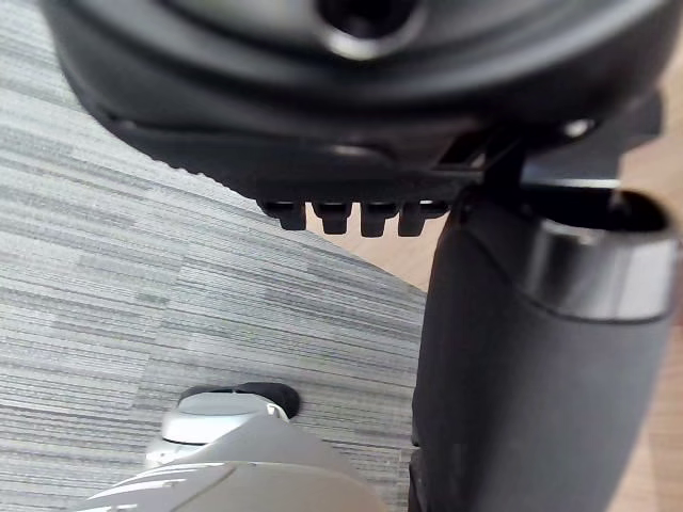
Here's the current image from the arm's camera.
Query: depth check: the spot at (581, 369) vs the spot at (375, 185), which is farther
Result: Depth comparison of the spot at (581, 369) and the spot at (375, 185): the farther is the spot at (375, 185).
Query: Estimate the distance from the camera to the spot at (264, 346).
Result: Along the camera's viewing axis, the spot at (264, 346) is 59.5 cm out.
Query: Depth of the spot at (132, 168) from the viewer?
Result: The distance between the lens and the spot at (132, 168) is 59.8 cm.
Query: Which is farther away in this picture, the spot at (424, 190) or the spot at (376, 351)?
Result: In this photo, of the spot at (424, 190) and the spot at (376, 351), the more distant one is the spot at (376, 351).
Query: If I'm looking through this camera, how far away is the spot at (10, 356)?
Result: The spot at (10, 356) appears at a camera distance of 45.6 cm.
Query: Work out how far the spot at (10, 356) is from the spot at (132, 168).
Result: The estimated distance from the spot at (132, 168) to the spot at (10, 356) is 36.2 cm.
